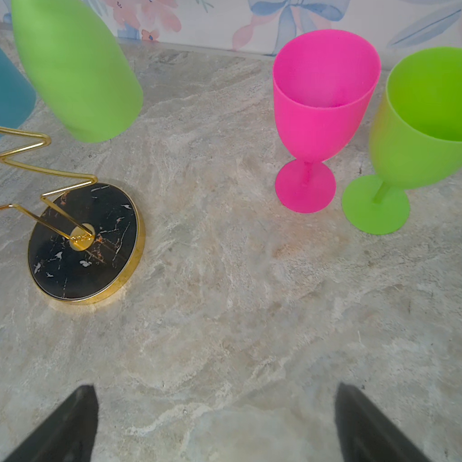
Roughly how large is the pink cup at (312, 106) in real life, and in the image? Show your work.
Physical size ~ 18.2 cm
Edges: (278, 197), (341, 31)
Apparent size = sqrt((341 - 278)**2 + (197 - 31)**2) = 178 px
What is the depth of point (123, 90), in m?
0.266
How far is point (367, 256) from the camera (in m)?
0.346
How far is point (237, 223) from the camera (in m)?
0.388
